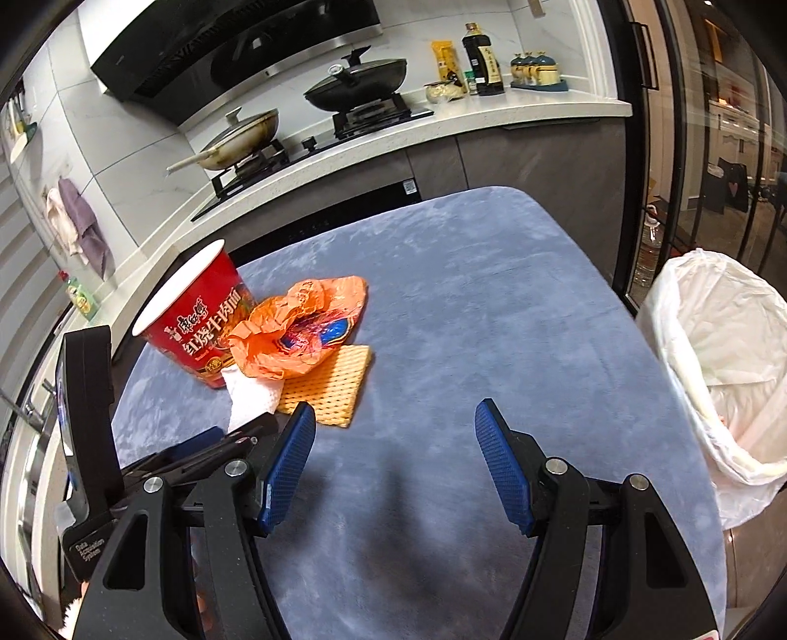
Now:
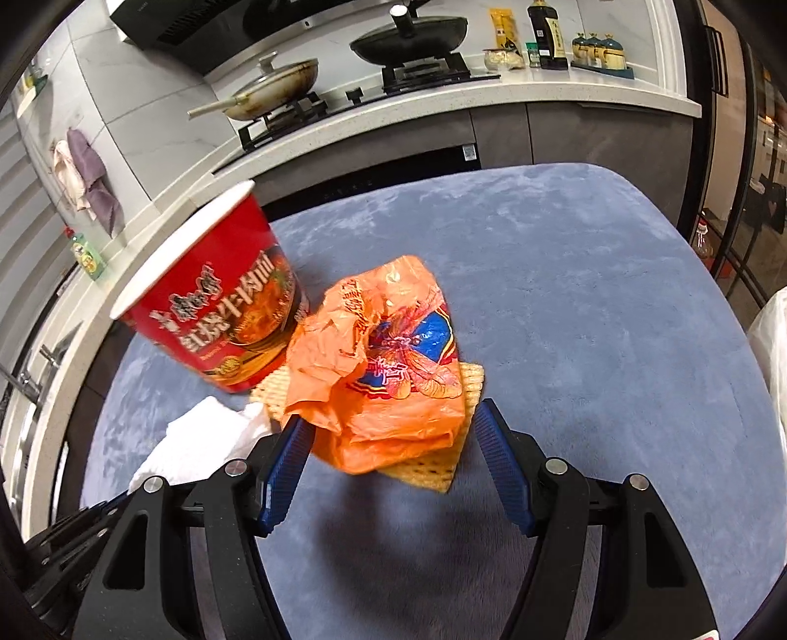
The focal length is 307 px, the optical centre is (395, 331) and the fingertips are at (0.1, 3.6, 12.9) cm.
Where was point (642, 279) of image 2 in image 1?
[508, 275]
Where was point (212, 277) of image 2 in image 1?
[202, 305]
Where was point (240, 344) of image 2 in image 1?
[221, 348]
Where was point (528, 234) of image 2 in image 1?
[422, 256]
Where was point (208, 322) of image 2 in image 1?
[200, 334]
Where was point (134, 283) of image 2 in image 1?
[147, 310]
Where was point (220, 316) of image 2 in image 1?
[207, 329]
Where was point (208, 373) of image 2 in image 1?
[200, 372]
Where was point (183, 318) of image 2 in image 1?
[185, 331]
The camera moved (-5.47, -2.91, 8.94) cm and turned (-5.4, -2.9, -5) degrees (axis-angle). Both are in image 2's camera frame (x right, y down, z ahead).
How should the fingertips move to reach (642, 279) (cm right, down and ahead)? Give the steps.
Same point in image 1: (508, 275)
Lens distortion: too large to triangulate
Estimated depth ≈ 16.5 cm
Right of the camera ≈ 17.9 cm
Down from the camera ≈ -3.7 cm
Offset = (right, down, depth) - fingertips = (17.9, -3.7, 16.5) - (0.1, 3.6, 12.9) = (17.8, -7.3, 3.6) cm
If I closed now, would that point be between the fingertips? no
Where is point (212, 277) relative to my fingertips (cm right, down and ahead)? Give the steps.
Same point in image 1: (202, 305)
Lens distortion: too large to triangulate
Estimated depth ≈ 13.9 cm
Right of the camera ≈ -9.7 cm
Down from the camera ≈ -2.8 cm
Offset = (right, down, depth) - fingertips = (-9.7, -2.8, 13.9) - (0.1, 3.6, 12.9) = (-9.8, -6.4, 1.0) cm
If I closed now, would that point be between the fingertips? no
